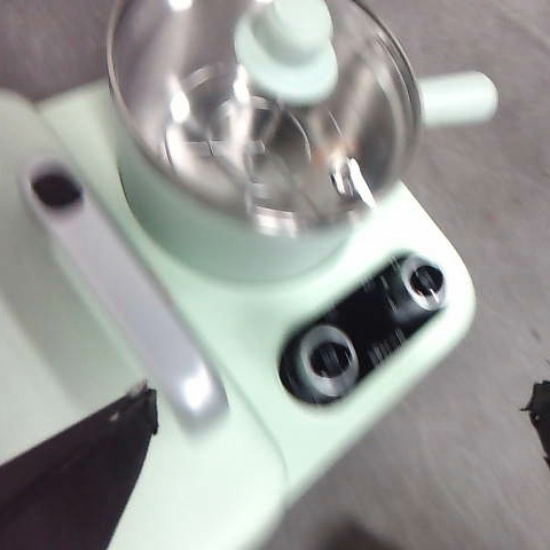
- sideways move to the small knob seen at (288, 47): left: 2.6 cm
- the small knob seen at (288, 47) forward offset from the jaw tips along the gripper's pointing direction: 14.6 cm
- wrist cam up-down from the gripper axis to the small knob seen at (288, 47): up: 8.5 cm
